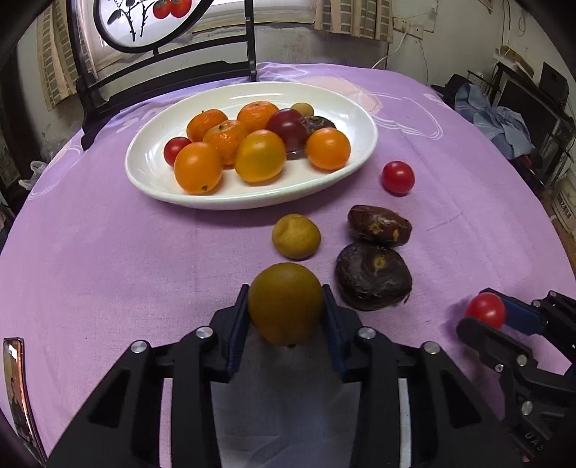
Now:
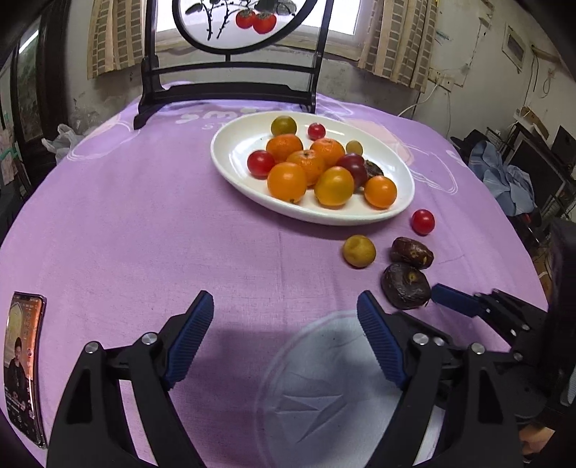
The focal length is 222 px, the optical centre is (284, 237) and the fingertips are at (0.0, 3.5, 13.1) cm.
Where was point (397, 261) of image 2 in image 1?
[357, 240]
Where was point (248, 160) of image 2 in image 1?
[164, 152]
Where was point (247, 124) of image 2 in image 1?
[176, 112]
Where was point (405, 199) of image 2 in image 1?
[363, 152]
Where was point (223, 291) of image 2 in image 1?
[136, 313]
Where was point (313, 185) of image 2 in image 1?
[234, 161]
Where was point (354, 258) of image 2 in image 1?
[284, 248]
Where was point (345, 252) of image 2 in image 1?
[274, 242]
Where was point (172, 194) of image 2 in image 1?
[101, 211]
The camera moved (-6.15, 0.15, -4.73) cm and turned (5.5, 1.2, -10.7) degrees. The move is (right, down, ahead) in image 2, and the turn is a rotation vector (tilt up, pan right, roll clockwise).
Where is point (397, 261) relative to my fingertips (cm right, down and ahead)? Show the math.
In image 1: (357, 240)
Lens distortion: too large to triangulate
Estimated depth ≈ 18.1 cm
Right of the camera ≈ 10.3 cm
Down from the camera ≈ 2.2 cm
Offset = (right, down, depth) - fingertips = (10.3, 2.2, 18.1) - (0.0, 3.5, 13.1) = (10.3, -1.3, 5.0) cm
Is that point where the fingertips would close? no
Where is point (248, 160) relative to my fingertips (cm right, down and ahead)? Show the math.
In image 1: (164, 152)
Lens distortion: too large to triangulate
Estimated depth ≈ 22.5 cm
Right of the camera ≈ -3.9 cm
Down from the camera ≈ -8.2 cm
Offset = (right, down, depth) - fingertips = (-3.9, -8.2, 22.5) - (0.0, 3.5, 13.1) = (-3.9, -11.7, 9.4) cm
Is that point where the fingertips would close? no
